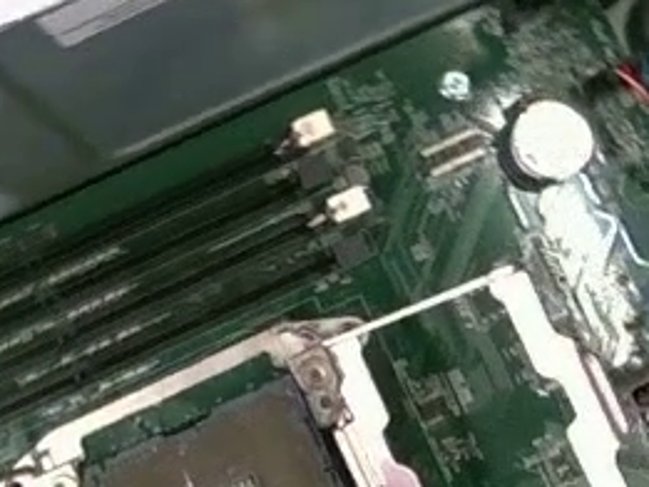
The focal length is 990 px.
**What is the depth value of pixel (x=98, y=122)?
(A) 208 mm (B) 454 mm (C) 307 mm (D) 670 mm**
A

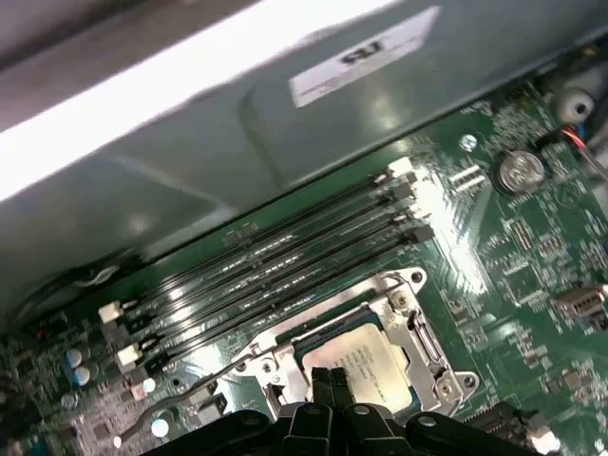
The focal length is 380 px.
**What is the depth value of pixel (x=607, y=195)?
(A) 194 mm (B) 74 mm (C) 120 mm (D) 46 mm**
A

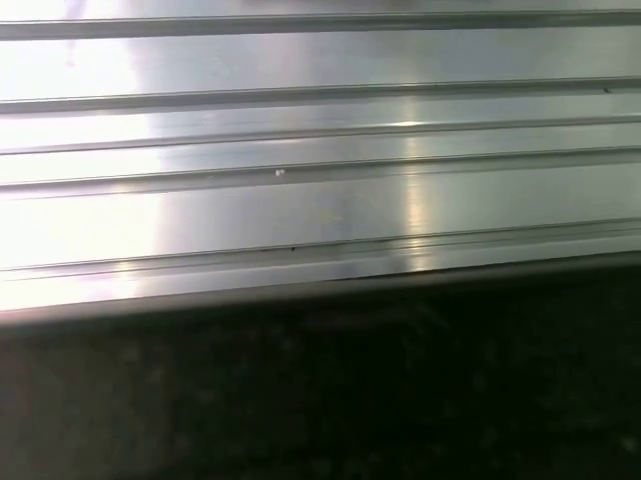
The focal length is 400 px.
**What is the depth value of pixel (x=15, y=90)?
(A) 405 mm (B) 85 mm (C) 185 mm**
C

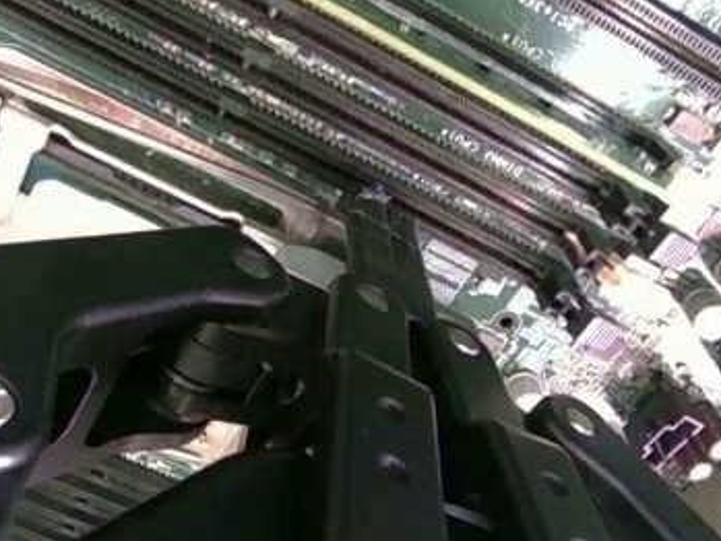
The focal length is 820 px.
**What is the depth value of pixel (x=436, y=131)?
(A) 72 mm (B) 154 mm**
B

